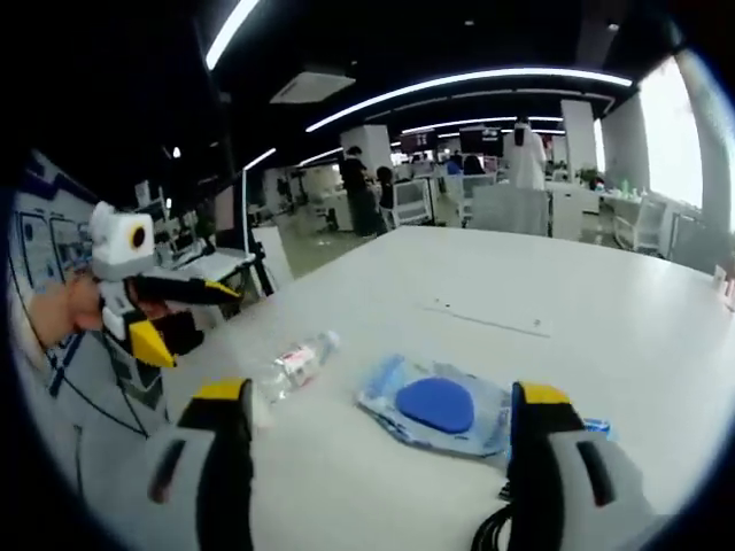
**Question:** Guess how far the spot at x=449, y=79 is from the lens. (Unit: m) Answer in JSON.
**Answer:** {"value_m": 2.760}

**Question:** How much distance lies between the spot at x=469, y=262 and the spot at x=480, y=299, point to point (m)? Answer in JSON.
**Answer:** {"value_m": 0.208}

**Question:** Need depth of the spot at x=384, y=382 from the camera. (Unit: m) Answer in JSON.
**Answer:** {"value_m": 0.327}

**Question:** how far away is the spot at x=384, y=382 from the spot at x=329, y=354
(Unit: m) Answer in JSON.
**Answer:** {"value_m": 0.134}

